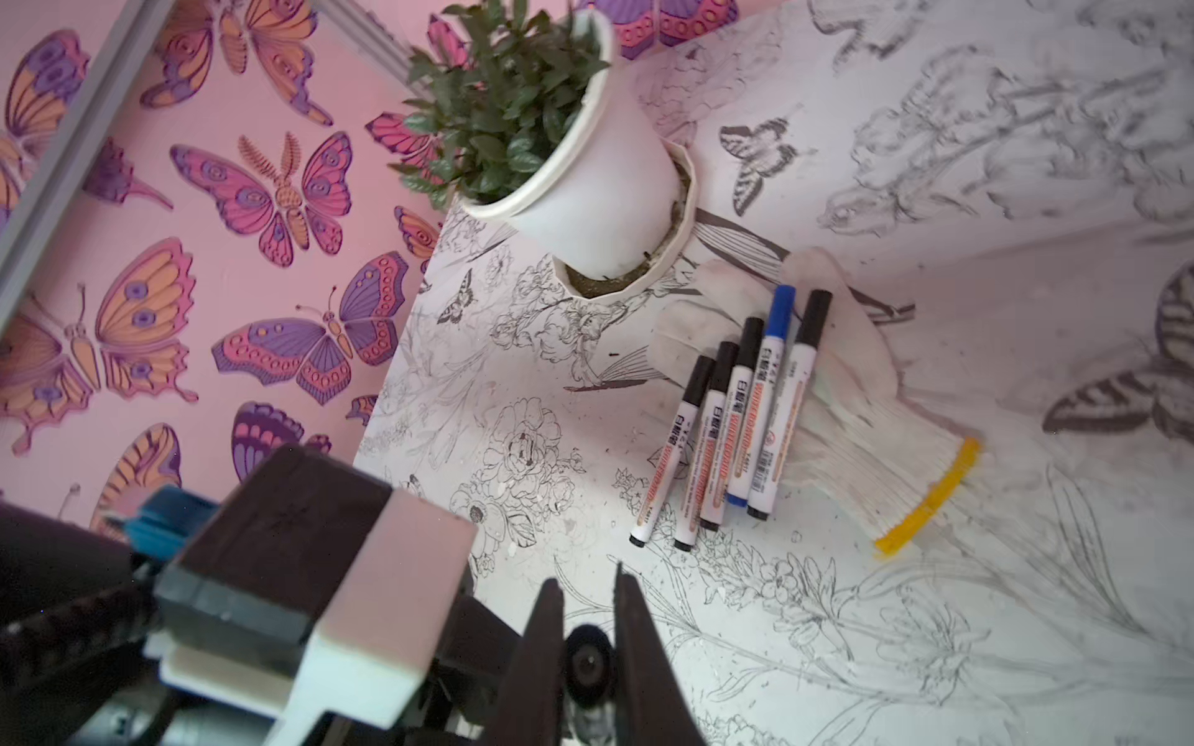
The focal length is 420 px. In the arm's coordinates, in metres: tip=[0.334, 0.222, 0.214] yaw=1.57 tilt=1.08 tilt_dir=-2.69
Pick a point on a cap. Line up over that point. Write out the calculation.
Cap: at (587, 659)
Spot straight below the gripper: (813, 596)
Offset right in the picture ~ 0.007 m (as if seen from straight overhead; perspective puts the point's pixel left of the landing spot)
Offset up in the picture ~ -0.008 m
Picture right, in the arm's axes = (cos(yaw), sin(yaw)) = (cos(1.57), sin(1.57)) = (0.001, 1.000)
Picture up, in the arm's axes = (-sin(yaw), cos(yaw)) = (-1.000, 0.001)
Move = offset right * picture right + offset up * picture up = 0.007 * (0.001, 1.000) + (-0.008) * (-1.000, 0.001) = (0.008, 0.007) m
Target = tip + move = (0.334, 0.222) + (0.008, 0.007) = (0.342, 0.229) m
Distance to move = sqrt(0.008**2 + 0.007**2) = 0.011 m
Lined up before the move (within 0.02 m)? 0.011 < 0.02, so yes
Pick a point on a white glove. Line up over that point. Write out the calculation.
White glove: at (892, 439)
Spot straight below the gripper: (813, 596)
Offset right in the picture ~ 0.058 m
Offset up in the picture ~ 0.072 m
Picture right, in the arm's axes = (cos(yaw), sin(yaw)) = (cos(1.57), sin(1.57)) = (0.001, 1.000)
Picture up, in the arm's axes = (-sin(yaw), cos(yaw)) = (-1.000, 0.001)
Move = offset right * picture right + offset up * picture up = 0.058 * (0.001, 1.000) + 0.072 * (-1.000, 0.001) = (-0.072, 0.058) m
Target = tip + move = (0.334, 0.222) + (-0.072, 0.058) = (0.262, 0.280) m
Distance to move = sqrt((-0.072)**2 + 0.058**2) = 0.092 m
Lined up before the move (within 0.02 m)? 0.092 >= 0.02, so no
